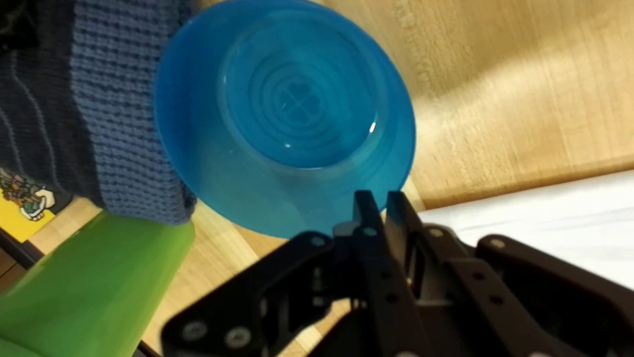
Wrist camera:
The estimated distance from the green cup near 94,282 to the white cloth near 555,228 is 26.0 centimeters.
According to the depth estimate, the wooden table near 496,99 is 18.6 centimeters from the camera.
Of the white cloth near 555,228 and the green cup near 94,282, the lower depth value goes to the green cup.
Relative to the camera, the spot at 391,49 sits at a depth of 18.3 centimeters.
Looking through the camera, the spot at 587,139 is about 18.8 centimeters away.
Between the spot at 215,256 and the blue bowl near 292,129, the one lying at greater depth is the spot at 215,256.
